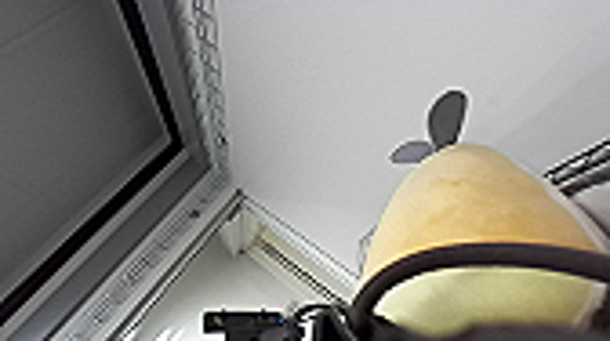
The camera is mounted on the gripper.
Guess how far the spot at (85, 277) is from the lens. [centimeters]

Approx. 144 cm

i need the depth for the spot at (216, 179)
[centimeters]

Approx. 171 cm

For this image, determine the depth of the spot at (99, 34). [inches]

Approx. 44 in

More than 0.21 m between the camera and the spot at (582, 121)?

Yes

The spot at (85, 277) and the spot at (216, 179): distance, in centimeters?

Approx. 74 cm

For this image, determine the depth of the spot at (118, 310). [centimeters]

Approx. 141 cm

